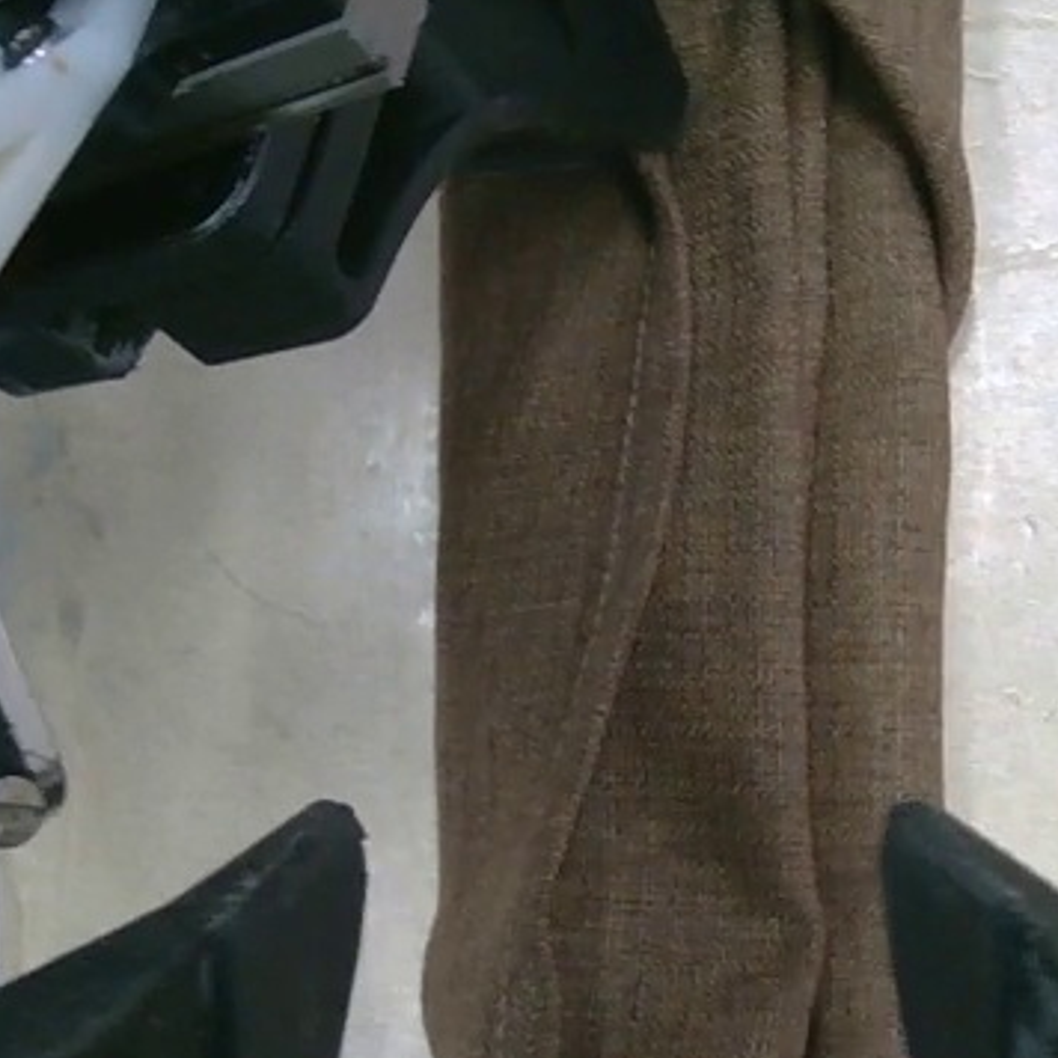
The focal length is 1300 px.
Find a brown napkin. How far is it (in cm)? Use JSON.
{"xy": [702, 304], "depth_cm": 20.0}
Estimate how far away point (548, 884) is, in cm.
19.9
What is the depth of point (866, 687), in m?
0.205
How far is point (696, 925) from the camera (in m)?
0.200
